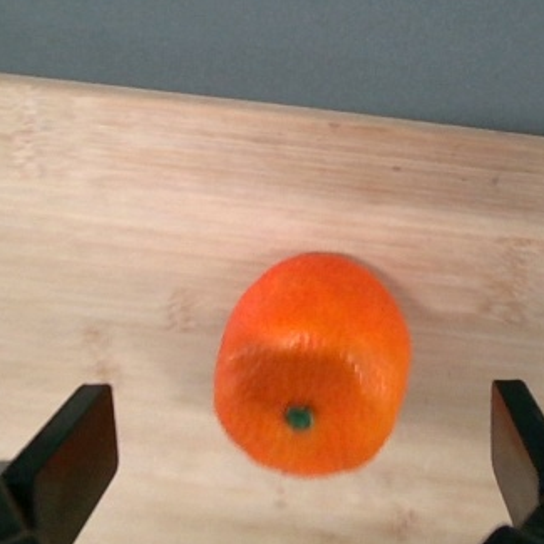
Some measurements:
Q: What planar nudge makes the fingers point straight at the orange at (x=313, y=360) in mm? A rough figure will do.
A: That's 0 millimetres right and 3 millimetres up.
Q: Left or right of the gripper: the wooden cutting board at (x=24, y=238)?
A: My answer: left.
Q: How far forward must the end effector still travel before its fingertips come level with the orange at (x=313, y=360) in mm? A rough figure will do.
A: 36 millimetres forward.
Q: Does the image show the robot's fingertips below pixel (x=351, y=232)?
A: Yes.
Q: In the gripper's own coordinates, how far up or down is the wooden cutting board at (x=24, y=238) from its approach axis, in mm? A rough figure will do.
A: The gripper should go 31 millimetres up.
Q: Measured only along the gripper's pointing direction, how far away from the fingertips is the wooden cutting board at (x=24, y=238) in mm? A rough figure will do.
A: Approximately 90 millimetres.
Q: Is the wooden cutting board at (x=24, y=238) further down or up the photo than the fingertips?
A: The wooden cutting board at (x=24, y=238) is further up in the photo.
